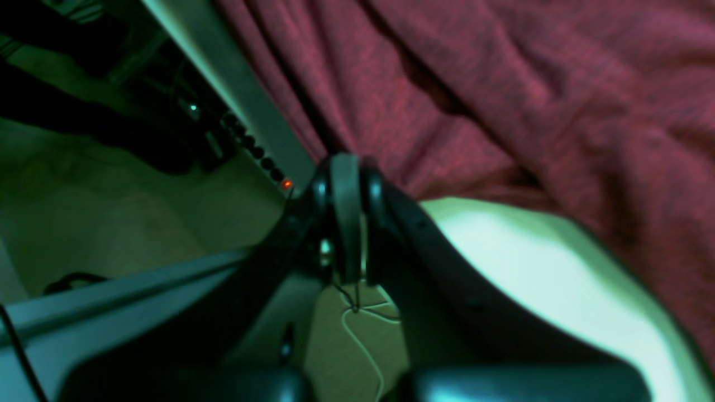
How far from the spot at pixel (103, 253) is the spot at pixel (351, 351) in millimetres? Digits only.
898

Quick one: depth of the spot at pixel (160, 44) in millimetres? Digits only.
990

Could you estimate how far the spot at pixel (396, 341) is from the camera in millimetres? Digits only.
923

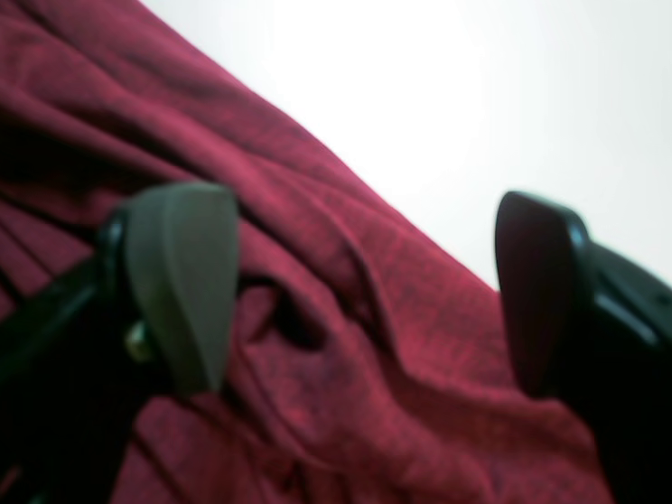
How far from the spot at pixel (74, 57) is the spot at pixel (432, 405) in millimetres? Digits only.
181

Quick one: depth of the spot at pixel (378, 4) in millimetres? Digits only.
210

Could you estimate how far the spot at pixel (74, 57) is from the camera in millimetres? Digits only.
189

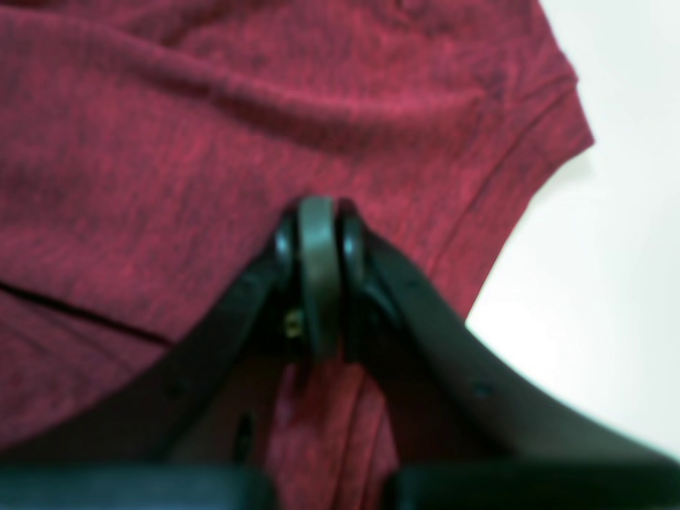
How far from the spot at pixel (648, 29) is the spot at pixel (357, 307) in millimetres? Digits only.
151

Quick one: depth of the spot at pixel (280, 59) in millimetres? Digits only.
126

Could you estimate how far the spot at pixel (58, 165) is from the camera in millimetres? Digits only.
109

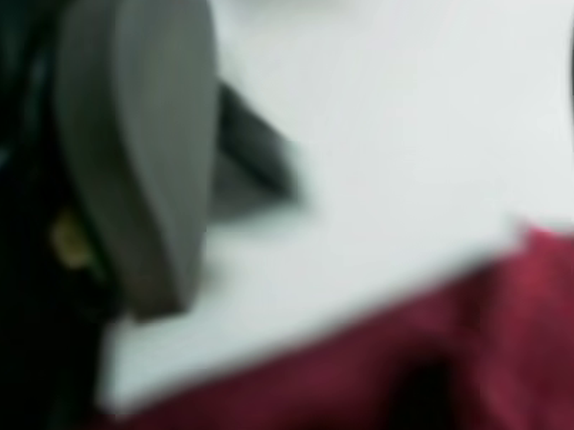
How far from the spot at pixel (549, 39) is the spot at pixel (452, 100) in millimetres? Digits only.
55

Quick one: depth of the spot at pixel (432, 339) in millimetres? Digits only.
234

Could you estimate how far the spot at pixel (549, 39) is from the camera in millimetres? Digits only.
323

